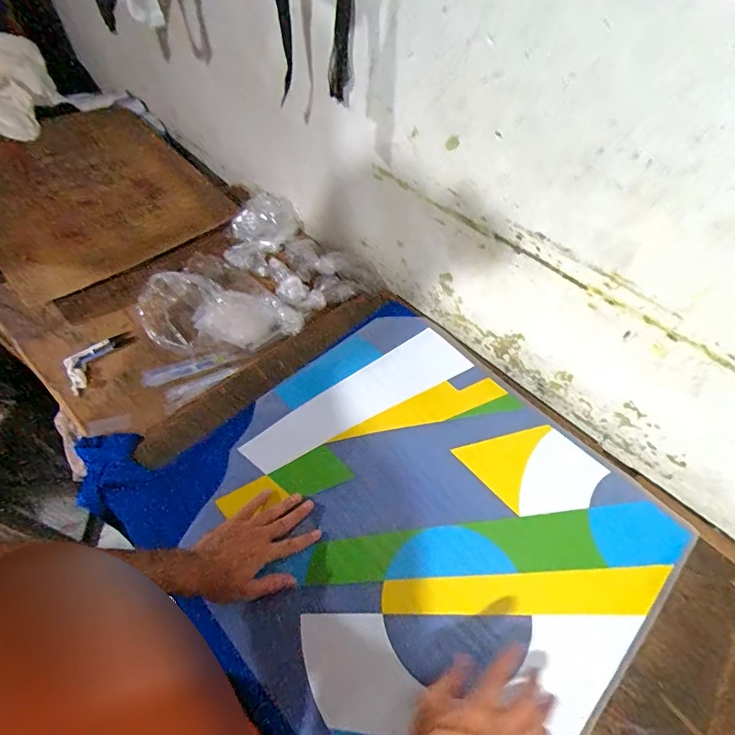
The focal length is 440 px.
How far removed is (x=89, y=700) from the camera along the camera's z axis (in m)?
0.430

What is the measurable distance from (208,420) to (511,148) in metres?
0.605

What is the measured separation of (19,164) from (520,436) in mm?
1251

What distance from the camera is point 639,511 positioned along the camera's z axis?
26.20 inches

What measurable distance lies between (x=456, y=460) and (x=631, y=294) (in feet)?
1.113

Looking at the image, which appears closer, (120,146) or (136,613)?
(136,613)

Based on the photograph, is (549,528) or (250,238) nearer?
(549,528)

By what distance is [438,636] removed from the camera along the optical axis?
544 millimetres

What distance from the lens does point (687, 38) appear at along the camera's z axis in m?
0.396

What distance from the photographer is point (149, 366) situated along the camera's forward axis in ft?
2.595

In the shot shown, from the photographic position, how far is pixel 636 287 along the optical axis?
0.560 metres

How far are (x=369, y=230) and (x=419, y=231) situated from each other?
0.127 metres

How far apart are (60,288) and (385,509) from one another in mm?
715

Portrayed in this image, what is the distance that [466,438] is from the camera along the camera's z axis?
2.344 ft

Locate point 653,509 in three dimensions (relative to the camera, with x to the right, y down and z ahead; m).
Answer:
(0.439, 0.217, 0.669)

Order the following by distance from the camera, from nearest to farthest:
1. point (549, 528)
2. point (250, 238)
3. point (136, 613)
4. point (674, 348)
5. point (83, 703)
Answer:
point (83, 703) < point (136, 613) < point (674, 348) < point (549, 528) < point (250, 238)

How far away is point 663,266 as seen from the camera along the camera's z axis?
1.721 ft

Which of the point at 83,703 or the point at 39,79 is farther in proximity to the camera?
the point at 39,79

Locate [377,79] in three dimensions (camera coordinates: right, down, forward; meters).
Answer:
(0.015, -0.435, 0.659)

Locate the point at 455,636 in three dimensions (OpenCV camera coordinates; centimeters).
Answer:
(11.0, 33.7, 54.6)

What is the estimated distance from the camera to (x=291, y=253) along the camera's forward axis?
94.9cm

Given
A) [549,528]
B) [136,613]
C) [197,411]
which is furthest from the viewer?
[197,411]

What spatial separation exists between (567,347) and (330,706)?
0.589m
